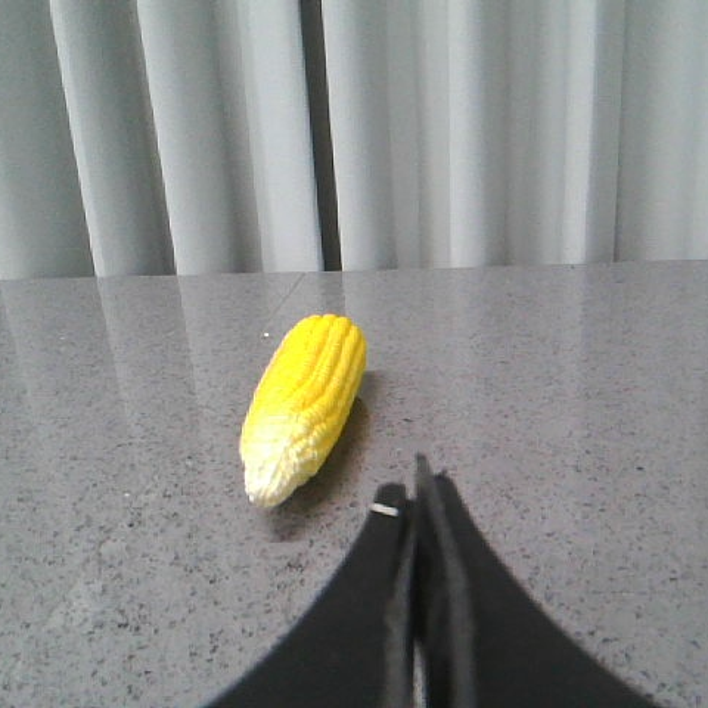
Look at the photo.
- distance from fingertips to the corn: 23.2 centimetres
